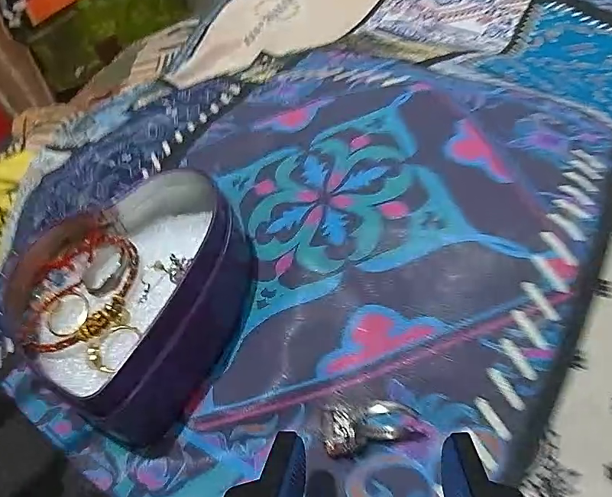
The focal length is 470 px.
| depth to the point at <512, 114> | 7.9 in. |
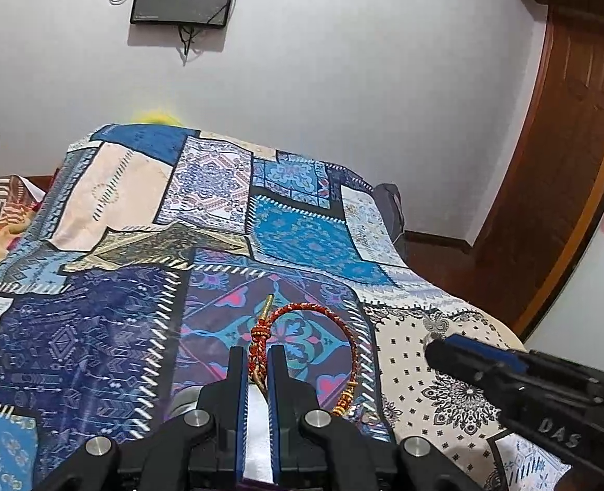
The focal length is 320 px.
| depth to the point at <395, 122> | 61.9 in. |
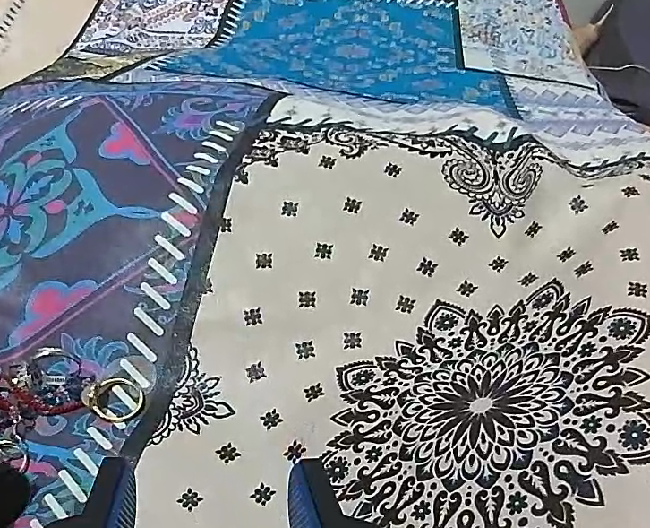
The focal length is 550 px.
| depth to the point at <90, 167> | 9.4 in. |
